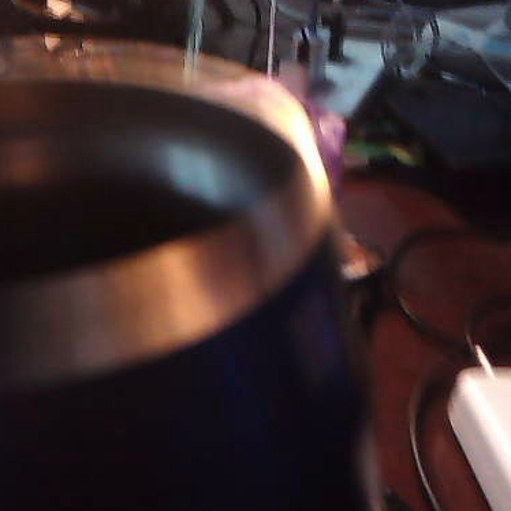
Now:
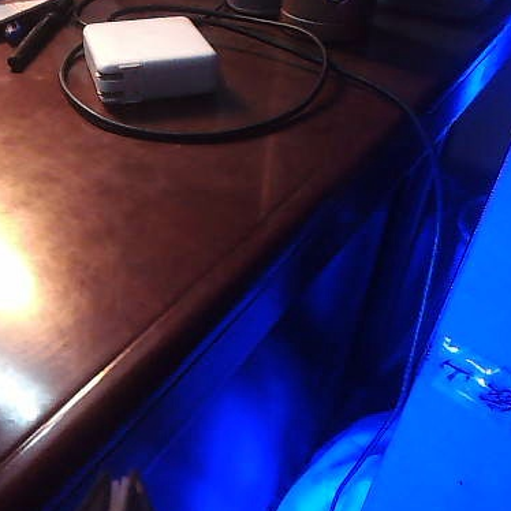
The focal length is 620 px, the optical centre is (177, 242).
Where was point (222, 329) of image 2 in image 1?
out of view
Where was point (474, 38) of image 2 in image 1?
out of view
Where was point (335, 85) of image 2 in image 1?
out of view
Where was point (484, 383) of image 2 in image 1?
out of view
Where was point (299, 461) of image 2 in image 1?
out of view
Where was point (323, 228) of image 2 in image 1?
out of view
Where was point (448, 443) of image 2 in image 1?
out of view
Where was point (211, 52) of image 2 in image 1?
out of view
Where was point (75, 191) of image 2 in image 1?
out of view
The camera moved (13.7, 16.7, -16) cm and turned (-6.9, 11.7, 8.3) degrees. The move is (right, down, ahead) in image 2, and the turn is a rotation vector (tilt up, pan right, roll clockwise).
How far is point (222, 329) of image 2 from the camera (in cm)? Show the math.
In image 1: out of view, so can't triangulate
Depth: about 27.5 cm
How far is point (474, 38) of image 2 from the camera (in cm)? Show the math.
In image 1: out of view, so can't triangulate
Depth: about 51.1 cm
